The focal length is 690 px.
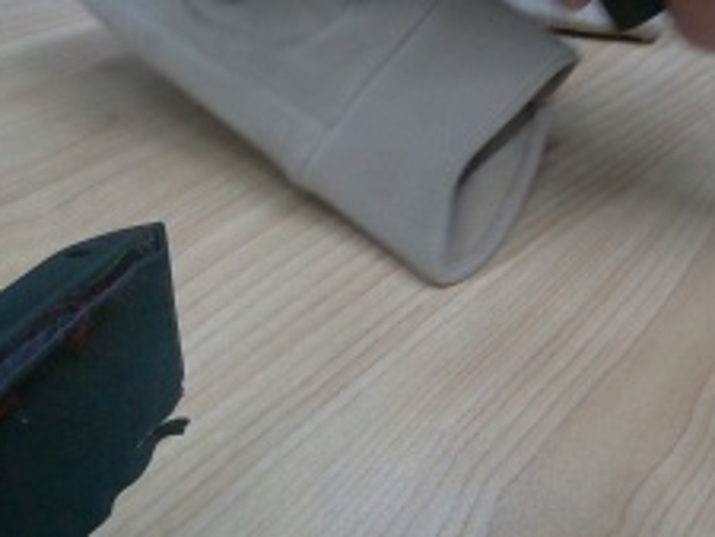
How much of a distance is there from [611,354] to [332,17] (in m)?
0.130

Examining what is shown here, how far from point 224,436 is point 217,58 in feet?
0.413

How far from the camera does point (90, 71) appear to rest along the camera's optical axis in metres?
0.318

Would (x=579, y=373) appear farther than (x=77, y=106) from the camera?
No

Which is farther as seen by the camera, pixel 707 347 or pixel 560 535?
pixel 707 347

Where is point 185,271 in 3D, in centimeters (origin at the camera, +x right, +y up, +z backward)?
(-4.8, -0.1, -20.6)

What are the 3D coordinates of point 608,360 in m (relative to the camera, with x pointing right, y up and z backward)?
(0.063, -0.023, -0.168)

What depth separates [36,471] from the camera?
68 mm

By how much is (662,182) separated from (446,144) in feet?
0.274

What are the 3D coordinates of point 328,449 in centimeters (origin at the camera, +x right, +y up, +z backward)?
(-0.6, -3.9, -15.5)

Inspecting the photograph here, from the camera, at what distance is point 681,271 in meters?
0.191

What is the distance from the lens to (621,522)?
135 mm

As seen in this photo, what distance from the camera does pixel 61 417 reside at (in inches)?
2.79

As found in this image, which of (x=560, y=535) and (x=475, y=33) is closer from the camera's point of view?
(x=560, y=535)

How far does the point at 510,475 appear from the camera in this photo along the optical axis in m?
0.146

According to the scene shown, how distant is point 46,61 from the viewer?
32.8 cm

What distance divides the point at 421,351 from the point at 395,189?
0.053 meters

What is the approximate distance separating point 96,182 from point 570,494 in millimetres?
184

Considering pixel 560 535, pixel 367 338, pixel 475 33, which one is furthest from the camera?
pixel 475 33

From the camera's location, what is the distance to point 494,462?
0.149 metres

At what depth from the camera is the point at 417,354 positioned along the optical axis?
175 millimetres

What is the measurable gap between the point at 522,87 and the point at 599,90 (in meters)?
0.101

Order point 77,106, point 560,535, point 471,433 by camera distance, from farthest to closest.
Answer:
1. point 77,106
2. point 471,433
3. point 560,535
